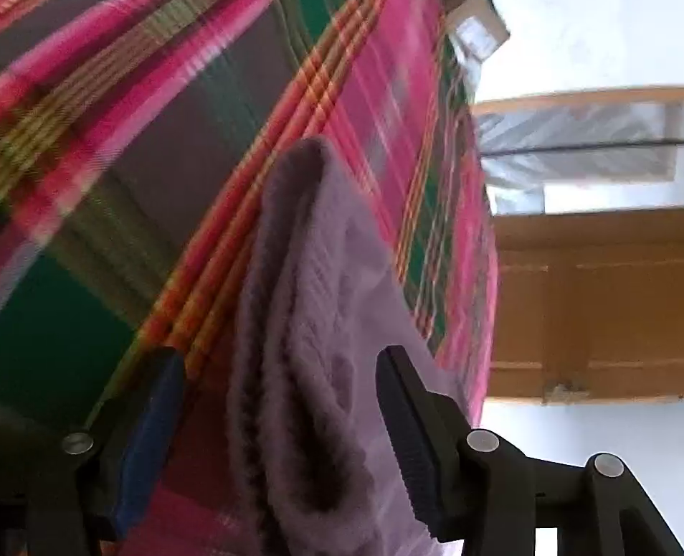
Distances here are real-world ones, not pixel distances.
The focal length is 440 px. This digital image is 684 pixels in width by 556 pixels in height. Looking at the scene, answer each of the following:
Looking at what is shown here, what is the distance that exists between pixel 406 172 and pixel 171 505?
275mm

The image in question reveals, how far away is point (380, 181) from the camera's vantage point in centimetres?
27.6

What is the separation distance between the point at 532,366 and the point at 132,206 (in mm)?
1749

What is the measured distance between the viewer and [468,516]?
2.80 inches

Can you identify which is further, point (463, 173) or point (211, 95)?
point (463, 173)

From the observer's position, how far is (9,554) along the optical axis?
0.225 ft

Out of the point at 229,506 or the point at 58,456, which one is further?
the point at 229,506

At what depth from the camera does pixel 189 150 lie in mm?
125

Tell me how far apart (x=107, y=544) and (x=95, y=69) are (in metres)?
0.131

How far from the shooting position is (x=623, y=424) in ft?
4.894

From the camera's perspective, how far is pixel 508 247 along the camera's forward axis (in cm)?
207.1

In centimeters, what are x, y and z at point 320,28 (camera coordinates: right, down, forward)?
(-0.8, -12.8, 20.4)

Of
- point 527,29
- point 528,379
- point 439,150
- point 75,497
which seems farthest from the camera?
point 528,379

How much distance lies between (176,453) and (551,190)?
2291 millimetres

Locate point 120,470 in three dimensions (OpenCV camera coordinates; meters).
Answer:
(-0.040, 0.037, 0.071)

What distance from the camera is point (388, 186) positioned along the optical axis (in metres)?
0.288

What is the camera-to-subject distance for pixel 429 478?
8.1cm

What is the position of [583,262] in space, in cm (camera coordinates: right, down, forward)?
(112.1, -4.8, 183.8)

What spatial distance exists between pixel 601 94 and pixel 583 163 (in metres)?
0.613

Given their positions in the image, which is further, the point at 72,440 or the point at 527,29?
the point at 527,29

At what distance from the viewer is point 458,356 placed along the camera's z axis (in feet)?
1.664

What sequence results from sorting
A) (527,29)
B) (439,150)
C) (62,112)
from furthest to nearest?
(527,29)
(439,150)
(62,112)

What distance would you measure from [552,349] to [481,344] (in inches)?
45.18
